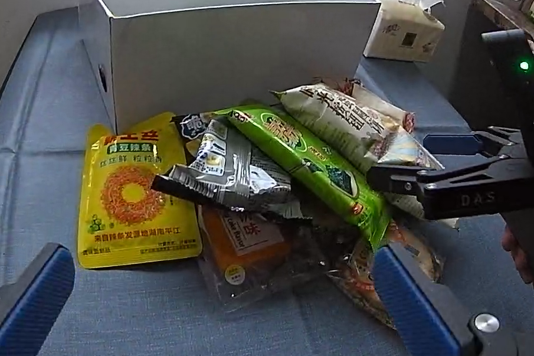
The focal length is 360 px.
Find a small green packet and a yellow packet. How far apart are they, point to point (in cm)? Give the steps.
Small green packet: pixel (292, 146), depth ≈ 25.5 cm
Yellow packet: pixel (129, 223), depth ≈ 24.8 cm
Offset in the image plane ≈ 12.8 cm
Depth offset = 25.5 - 24.8 = 0.7 cm
Total distance = sqrt(offset in the image plane^2 + depth offset^2) = sqrt(12.8^2 + 0.7^2) = 12.8 cm
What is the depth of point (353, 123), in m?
0.276
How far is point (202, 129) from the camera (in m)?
0.282
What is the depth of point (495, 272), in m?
0.262
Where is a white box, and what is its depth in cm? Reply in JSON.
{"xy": [184, 26], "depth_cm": 26.9}
